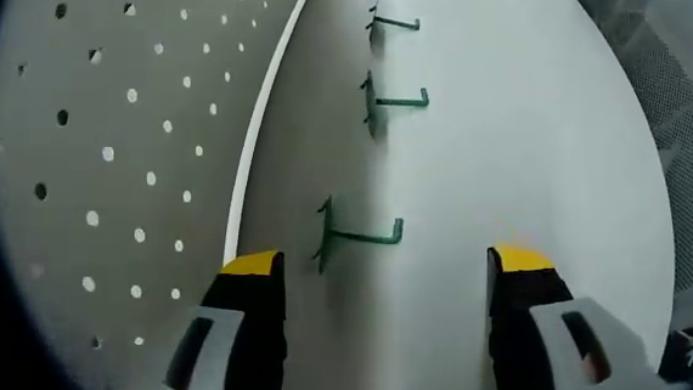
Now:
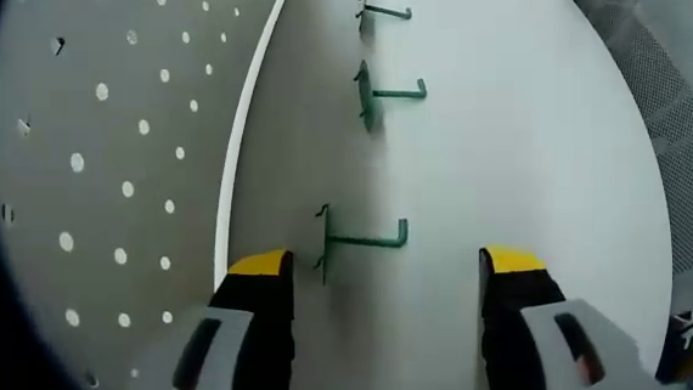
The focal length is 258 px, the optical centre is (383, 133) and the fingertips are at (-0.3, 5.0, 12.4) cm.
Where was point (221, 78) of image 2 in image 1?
[239, 85]
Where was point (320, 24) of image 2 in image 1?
[333, 35]
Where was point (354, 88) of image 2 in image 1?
[361, 95]
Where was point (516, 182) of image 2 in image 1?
[516, 187]
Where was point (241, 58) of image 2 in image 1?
[257, 67]
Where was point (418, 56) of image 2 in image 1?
[425, 65]
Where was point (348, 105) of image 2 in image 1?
[355, 111]
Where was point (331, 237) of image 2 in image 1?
[331, 231]
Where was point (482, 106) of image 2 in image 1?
[483, 113]
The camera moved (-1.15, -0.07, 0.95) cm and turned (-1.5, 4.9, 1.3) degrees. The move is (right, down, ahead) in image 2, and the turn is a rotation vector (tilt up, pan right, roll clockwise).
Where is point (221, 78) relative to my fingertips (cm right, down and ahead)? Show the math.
In image 1: (239, 85)
Lens distortion: too large to triangulate
Depth by eye ≈ 13.0 cm
Right of the camera ≈ -9.7 cm
Down from the camera ≈ -3.3 cm
Offset = (right, down, depth) - fingertips = (-9.7, -3.3, 13.0) - (-0.3, 5.0, 12.4) = (-9.4, -8.3, 0.6) cm
If I closed now, would that point be between the fingertips? no
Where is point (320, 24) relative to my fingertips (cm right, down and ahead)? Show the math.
In image 1: (333, 35)
Lens distortion: too large to triangulate
Depth by eye ≈ 19.8 cm
Right of the camera ≈ -5.3 cm
Down from the camera ≈ -9.1 cm
Offset = (right, down, depth) - fingertips = (-5.3, -9.1, 19.8) - (-0.3, 5.0, 12.4) = (-5.0, -14.1, 7.4) cm
If I closed now, would that point be between the fingertips? no
